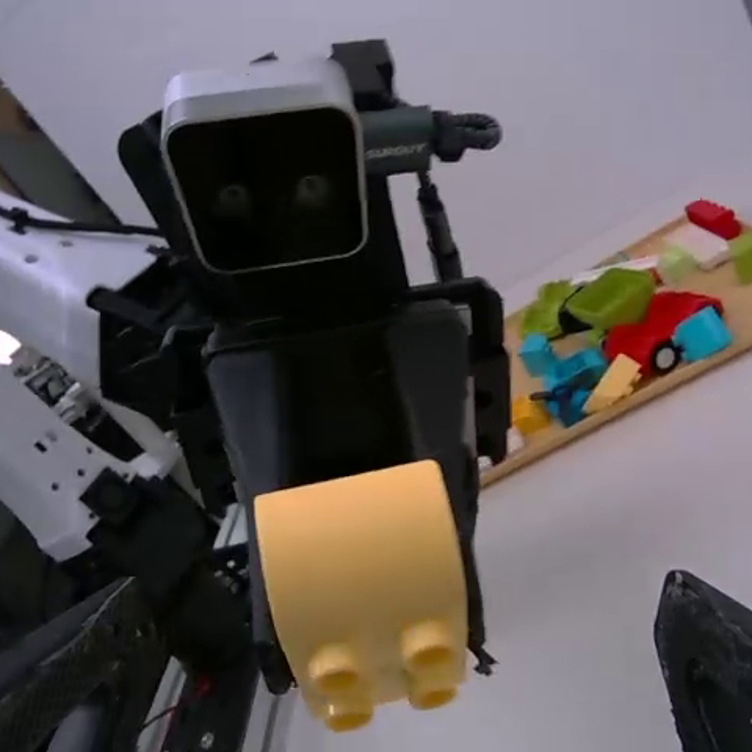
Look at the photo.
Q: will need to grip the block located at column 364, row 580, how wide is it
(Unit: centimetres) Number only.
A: 3
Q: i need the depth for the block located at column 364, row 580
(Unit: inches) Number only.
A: 4
